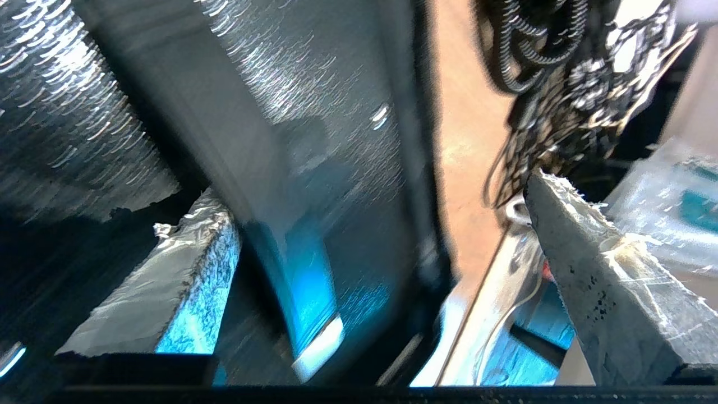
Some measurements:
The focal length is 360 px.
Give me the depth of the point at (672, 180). The point at (672, 180) sits about 19.9 in away.
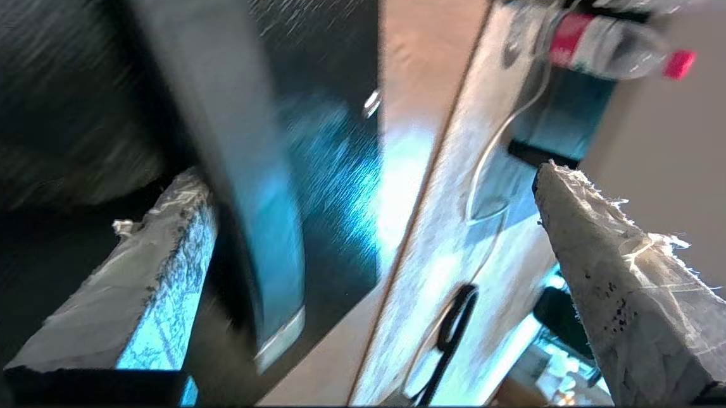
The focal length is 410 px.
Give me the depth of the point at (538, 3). The point at (538, 3) sits about 22.2 in away.
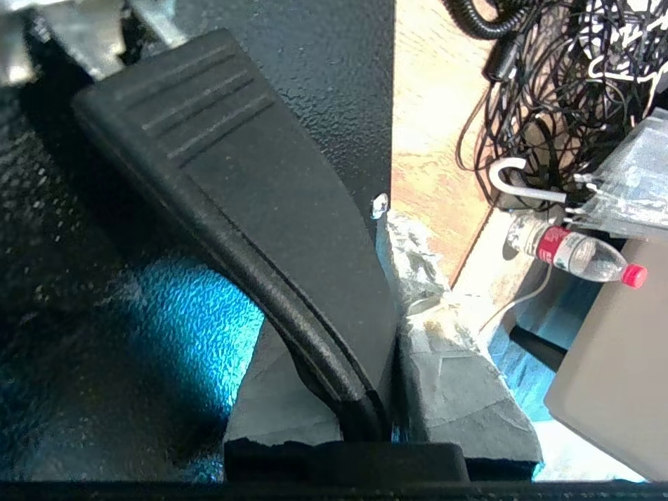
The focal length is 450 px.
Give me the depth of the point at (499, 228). The point at (499, 228) sits about 32.7 in away.
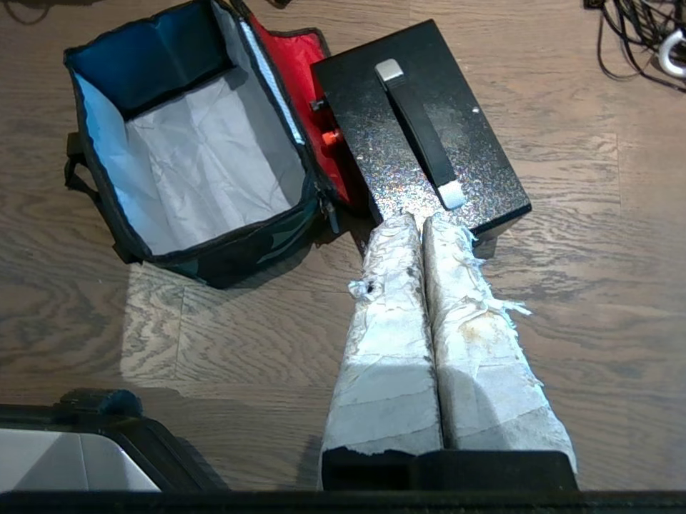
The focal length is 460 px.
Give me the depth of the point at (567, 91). The point at (567, 91) sits about 27.0 in away.
